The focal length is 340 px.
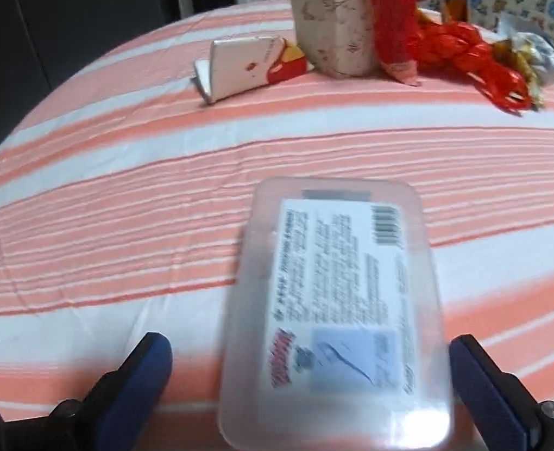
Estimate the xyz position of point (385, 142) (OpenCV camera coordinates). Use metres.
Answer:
(0.060, -0.047, 0.175)

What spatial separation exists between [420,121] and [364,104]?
0.122 ft

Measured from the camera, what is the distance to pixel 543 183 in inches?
5.95

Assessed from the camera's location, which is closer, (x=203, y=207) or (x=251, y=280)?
(x=251, y=280)

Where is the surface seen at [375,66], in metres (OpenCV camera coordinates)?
(0.070, -0.119, 0.221)

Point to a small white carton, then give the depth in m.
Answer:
[250,68], 0.195 m

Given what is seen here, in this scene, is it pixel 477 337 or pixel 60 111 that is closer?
pixel 477 337

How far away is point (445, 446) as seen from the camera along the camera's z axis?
0.270ft

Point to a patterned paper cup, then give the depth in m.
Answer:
[332,25], 0.194 m

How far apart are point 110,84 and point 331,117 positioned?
20.4cm

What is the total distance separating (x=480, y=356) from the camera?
8.2cm

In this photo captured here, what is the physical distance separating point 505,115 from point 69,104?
0.36 m

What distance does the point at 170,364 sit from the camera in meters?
0.11

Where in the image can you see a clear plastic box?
(337, 319)

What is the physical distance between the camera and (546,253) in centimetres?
12.3

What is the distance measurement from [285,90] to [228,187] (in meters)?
0.10

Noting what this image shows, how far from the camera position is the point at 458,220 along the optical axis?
13.9 cm

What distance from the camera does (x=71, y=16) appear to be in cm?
54.8

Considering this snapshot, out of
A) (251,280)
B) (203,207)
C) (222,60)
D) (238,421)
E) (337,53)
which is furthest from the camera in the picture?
(337,53)

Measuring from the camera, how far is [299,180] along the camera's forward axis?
0.12m
